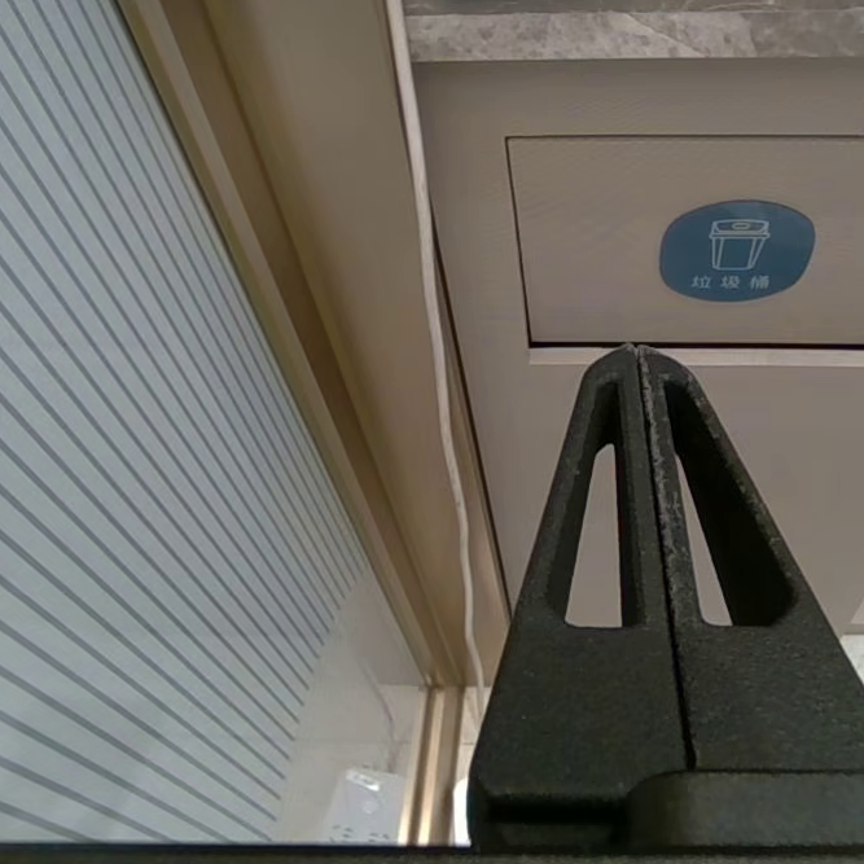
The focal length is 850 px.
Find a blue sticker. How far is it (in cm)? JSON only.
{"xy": [738, 244], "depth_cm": 55.9}
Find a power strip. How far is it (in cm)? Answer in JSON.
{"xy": [364, 810], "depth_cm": 71.0}
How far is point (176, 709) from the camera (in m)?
0.397
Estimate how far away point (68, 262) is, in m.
0.303
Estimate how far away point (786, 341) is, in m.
0.647
